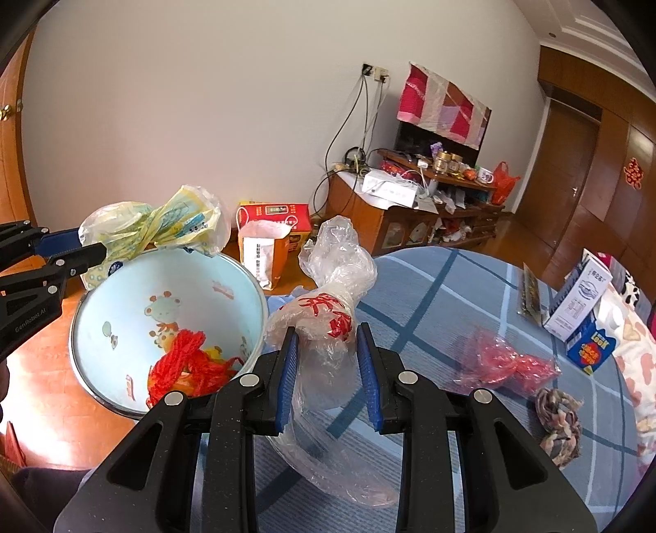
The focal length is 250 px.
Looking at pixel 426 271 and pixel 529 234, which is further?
pixel 529 234

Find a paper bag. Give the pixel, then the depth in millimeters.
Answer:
(263, 254), 1010 millimeters

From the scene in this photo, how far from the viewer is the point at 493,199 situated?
5.221 ft

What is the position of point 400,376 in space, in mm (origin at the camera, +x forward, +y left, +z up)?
(75, -25, -35)

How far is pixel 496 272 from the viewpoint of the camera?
0.35 m

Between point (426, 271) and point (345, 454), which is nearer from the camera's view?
point (345, 454)

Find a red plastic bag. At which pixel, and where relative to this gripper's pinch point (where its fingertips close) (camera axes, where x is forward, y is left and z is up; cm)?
(504,361), offset (4.5, -16.2, -4.7)

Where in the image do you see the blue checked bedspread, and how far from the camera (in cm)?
(431, 295), 27.7 cm

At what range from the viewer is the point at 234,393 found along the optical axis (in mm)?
68

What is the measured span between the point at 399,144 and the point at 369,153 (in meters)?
0.21

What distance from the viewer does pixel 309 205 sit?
4.866ft

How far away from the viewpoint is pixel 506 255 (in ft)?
6.44

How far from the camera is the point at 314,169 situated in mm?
1357

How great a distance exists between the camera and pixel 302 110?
1114 mm

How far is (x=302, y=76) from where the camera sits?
99.3cm

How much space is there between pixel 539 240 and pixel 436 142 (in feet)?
9.31

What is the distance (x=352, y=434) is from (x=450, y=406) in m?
0.11

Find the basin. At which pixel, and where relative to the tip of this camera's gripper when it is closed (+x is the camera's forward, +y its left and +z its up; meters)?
(123, 312), offset (0.126, 0.268, -0.021)

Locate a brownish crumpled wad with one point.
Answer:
[560,418]

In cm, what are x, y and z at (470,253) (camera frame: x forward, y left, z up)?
(37.6, -24.6, 2.6)

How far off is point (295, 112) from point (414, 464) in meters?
1.37

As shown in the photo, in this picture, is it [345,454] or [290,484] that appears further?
[345,454]

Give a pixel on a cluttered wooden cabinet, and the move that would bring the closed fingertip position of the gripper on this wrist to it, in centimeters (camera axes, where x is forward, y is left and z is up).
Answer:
(390, 222), offset (104.2, -31.3, 26.2)
